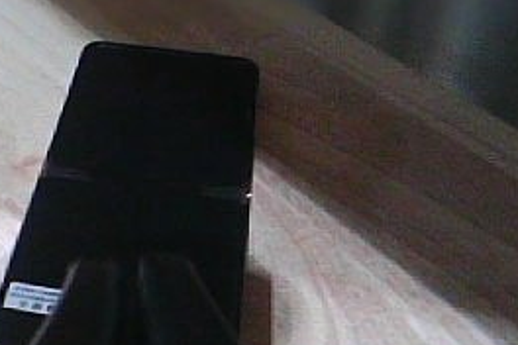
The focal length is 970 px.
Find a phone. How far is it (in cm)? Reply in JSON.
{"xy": [148, 173], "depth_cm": 35.1}
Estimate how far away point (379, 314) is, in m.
0.31
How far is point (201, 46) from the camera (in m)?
0.43
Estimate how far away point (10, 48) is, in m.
0.43
